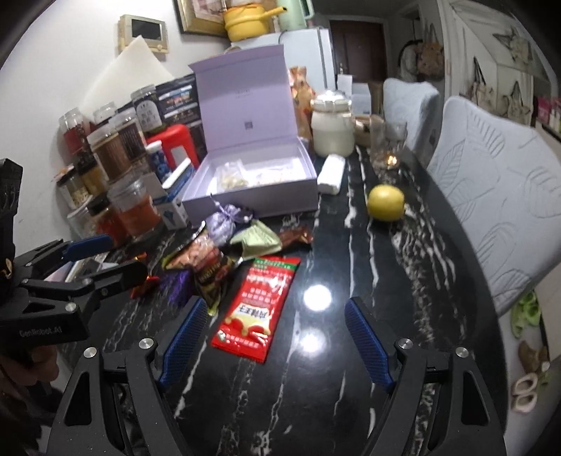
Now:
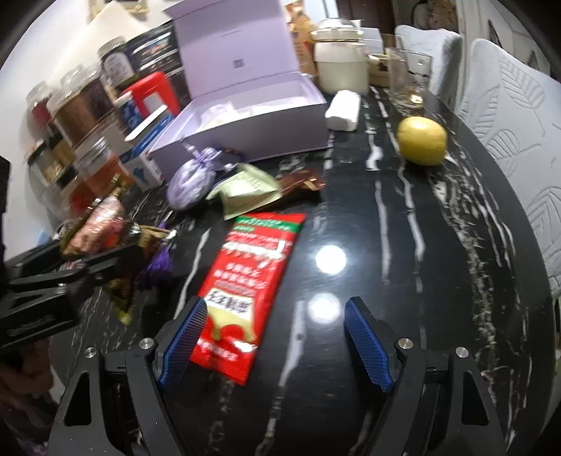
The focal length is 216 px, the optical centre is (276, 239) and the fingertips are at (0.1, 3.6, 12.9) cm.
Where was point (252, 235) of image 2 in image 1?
[266, 271]
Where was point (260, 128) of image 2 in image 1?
[269, 194]
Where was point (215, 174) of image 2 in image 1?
[235, 225]
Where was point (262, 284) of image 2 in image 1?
[274, 301]
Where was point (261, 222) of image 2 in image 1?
[271, 263]
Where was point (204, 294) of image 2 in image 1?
[234, 307]
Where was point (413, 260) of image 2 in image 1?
[371, 287]
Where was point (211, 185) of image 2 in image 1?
[233, 233]
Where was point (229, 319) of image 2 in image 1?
[253, 322]
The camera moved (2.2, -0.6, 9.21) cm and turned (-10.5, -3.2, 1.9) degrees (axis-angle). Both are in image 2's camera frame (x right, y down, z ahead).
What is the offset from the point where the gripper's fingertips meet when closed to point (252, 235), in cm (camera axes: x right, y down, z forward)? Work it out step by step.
Same point in image 1: (266, 271)
Lens distortion: small
Without the rotation = (266, 271) rotated by (10.5, 3.2, -1.9) degrees = (279, 231)
Shift in x = 279 - 252 = 27 px
Pixels from centre = 279 - 276 = 3 px
Depth = (focal length × move right - pixels from centre × move ahead) / shift = (216 × 2.2 - 3 × 9.21) / 27 = (475.2 - 27.63) / 27 = 447.57 / 27 = 16.6 cm
Right of the camera = (x - centre x) × depth / focal length = (252 - 276) × 16.6 / 216 = -1.8 cm
Down from the camera = (y - centre y) × depth / focal length = (235 - 239) × 16.6 / 216 = -0.3 cm
Offset = (right, down, depth) - fingertips = (-1.8, -0.3, 16.6) - (0.1, 3.6, 12.9) = (-1.9, -3.9, 3.7) cm
Between the fingers? no
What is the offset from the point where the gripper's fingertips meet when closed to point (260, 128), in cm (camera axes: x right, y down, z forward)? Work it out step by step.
Same point in image 1: (269, 194)
Lens distortion: too large to triangulate
Depth by eye ≈ 21.4 cm
Right of the camera ≈ -1.7 cm
Down from the camera ≈ -12.1 cm
Offset = (right, down, depth) - fingertips = (-1.7, -12.1, 21.4) - (0.1, 3.6, 12.9) = (-1.8, -15.7, 8.5) cm
Between the fingers? no
